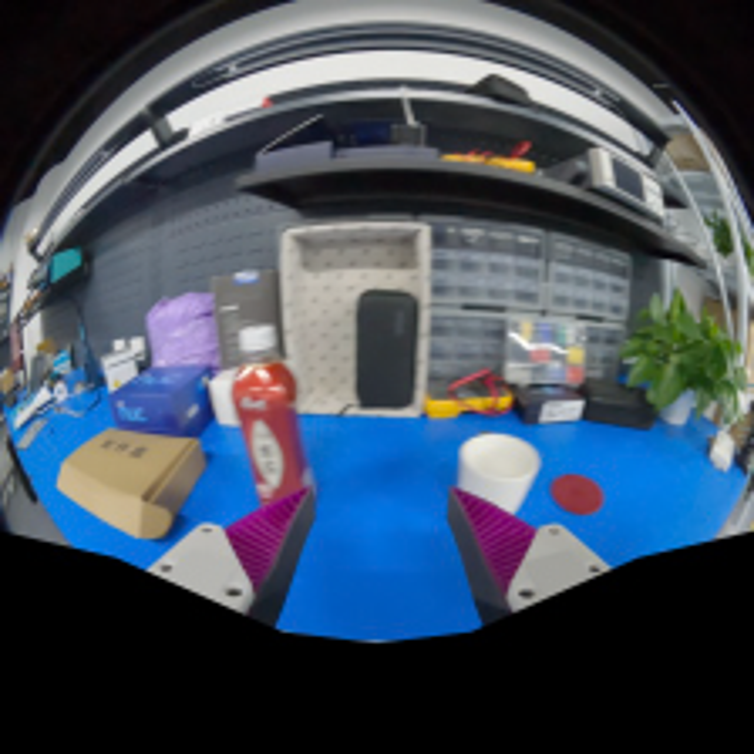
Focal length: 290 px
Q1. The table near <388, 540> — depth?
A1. 283 mm

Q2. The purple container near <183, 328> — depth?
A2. 549 mm

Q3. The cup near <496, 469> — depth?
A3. 317 mm

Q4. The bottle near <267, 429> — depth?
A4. 248 mm

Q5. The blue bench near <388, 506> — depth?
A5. 335 mm

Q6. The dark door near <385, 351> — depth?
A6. 514 mm

